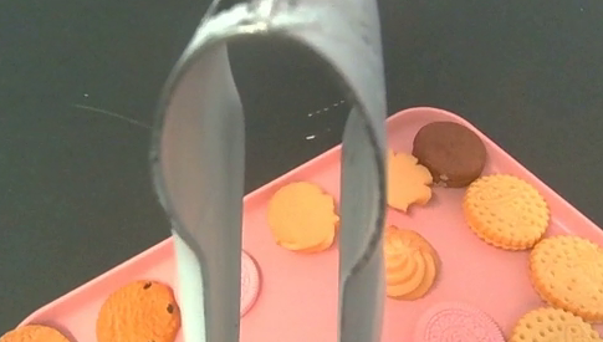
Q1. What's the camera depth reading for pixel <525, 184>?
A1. The depth is 32.7 cm.

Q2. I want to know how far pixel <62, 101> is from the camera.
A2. Roughly 36.6 cm from the viewpoint.

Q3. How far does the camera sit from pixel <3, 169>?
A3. It's about 32.8 cm away.

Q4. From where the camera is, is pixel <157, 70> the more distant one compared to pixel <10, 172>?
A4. yep

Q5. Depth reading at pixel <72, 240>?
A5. Close to 30.1 cm.

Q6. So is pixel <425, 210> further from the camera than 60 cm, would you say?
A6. nope

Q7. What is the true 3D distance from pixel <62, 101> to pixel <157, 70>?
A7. My estimate is 7.0 cm.

